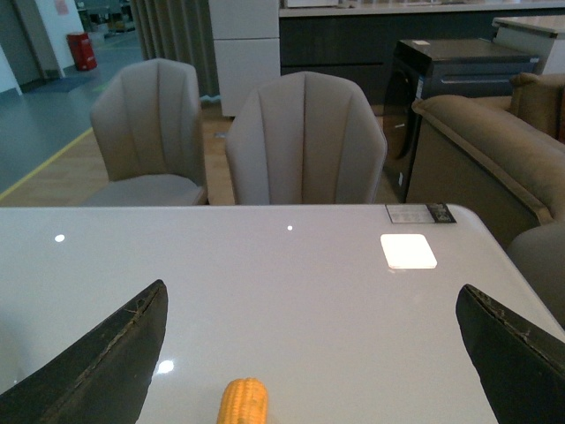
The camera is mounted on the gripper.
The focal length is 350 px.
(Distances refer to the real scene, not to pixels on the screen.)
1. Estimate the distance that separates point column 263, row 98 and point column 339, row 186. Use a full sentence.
Between point column 263, row 98 and point column 339, row 186, the distance is 34.9 cm.
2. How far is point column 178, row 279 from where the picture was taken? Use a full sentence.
The estimated depth of point column 178, row 279 from the camera is 61.6 cm.
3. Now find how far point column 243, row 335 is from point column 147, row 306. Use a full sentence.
A straight line from point column 147, row 306 to point column 243, row 335 would be 45.1 cm long.
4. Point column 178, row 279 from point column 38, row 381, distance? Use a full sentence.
The real-world distance between point column 178, row 279 and point column 38, row 381 is approximately 57.5 cm.
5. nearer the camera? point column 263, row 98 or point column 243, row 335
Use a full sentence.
Depth-wise, of point column 263, row 98 and point column 243, row 335, the nearer is point column 243, row 335.
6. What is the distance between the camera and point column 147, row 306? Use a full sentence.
In camera coordinates, point column 147, row 306 has a depth of 8.7 cm.
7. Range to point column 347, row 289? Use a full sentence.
The distance from the camera to point column 347, row 289 is 59.0 cm.
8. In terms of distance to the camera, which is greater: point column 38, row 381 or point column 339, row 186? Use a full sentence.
Of point column 38, row 381 and point column 339, row 186, the more distant from the viewpoint is point column 339, row 186.
